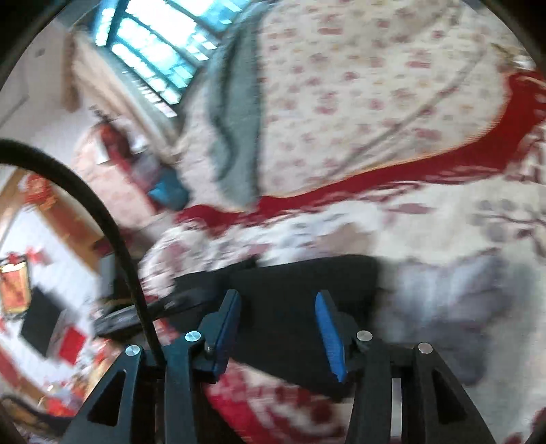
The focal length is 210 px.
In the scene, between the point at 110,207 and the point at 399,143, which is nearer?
the point at 399,143

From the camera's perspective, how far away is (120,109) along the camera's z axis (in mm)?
895

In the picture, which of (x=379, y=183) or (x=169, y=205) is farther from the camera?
(x=169, y=205)

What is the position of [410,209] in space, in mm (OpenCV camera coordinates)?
(177, -43, 233)

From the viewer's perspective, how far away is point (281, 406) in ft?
0.525

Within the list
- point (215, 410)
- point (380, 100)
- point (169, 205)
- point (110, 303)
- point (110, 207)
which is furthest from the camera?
point (110, 207)

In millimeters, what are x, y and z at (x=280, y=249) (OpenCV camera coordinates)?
(10, 12, 368)

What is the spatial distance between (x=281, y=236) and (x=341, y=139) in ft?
0.839

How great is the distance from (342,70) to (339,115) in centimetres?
12.1

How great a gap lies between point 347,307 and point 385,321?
0.038 meters

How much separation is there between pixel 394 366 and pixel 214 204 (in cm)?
91.3

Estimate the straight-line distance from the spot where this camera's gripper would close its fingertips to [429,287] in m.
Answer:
0.139

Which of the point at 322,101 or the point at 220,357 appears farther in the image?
the point at 322,101

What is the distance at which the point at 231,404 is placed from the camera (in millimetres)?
198

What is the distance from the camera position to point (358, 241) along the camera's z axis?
9.84 inches

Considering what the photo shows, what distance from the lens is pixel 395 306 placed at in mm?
158

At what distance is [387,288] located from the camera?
17.6 cm

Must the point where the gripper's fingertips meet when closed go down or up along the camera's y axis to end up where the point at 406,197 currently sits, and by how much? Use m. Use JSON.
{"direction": "up", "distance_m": 0.100}

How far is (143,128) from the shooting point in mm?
964

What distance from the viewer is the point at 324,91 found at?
1.312ft

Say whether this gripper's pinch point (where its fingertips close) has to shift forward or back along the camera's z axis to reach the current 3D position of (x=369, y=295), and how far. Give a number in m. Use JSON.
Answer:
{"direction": "forward", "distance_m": 0.035}

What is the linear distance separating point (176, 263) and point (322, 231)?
23.71 inches

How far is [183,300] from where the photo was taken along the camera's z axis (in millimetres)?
204

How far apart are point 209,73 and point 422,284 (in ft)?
2.624

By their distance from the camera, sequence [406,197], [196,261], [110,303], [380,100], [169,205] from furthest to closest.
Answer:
1. [169,205]
2. [196,261]
3. [380,100]
4. [406,197]
5. [110,303]

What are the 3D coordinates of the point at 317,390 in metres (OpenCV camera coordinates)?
(0.038, 0.130, 0.149)

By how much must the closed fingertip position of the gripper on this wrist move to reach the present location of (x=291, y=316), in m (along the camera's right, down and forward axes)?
(0.015, 0.034, 0.063)
